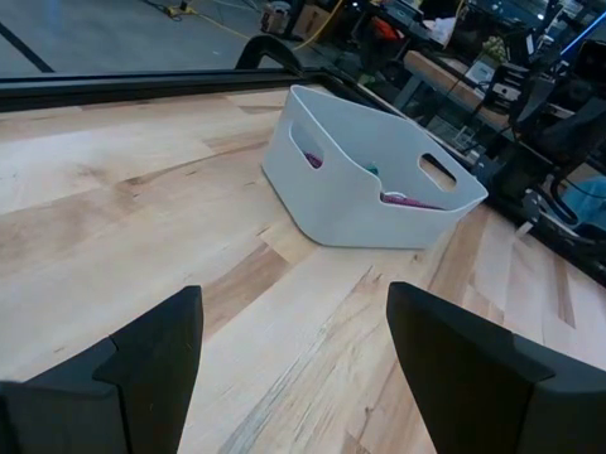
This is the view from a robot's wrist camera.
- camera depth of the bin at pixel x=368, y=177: 0.30 m
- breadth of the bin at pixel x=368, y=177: 0.20 m
